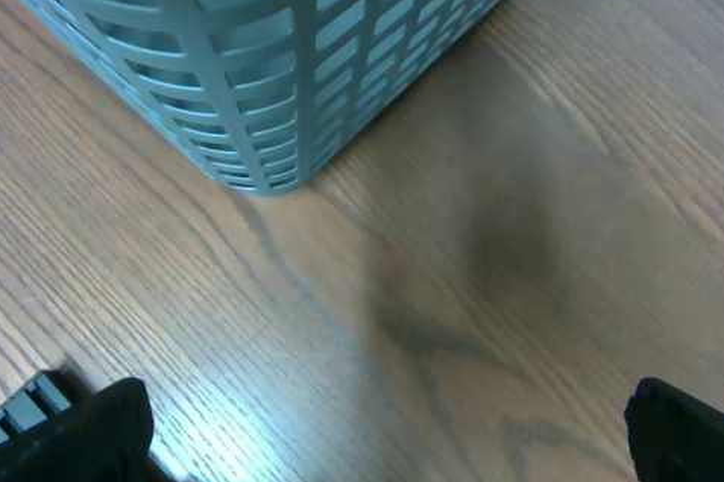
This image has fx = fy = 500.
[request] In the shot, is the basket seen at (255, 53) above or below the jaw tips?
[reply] above
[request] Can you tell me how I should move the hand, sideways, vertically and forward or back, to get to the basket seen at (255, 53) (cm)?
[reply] 4.1 cm left; 5.5 cm up; 9.6 cm forward
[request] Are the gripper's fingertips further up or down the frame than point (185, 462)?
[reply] up
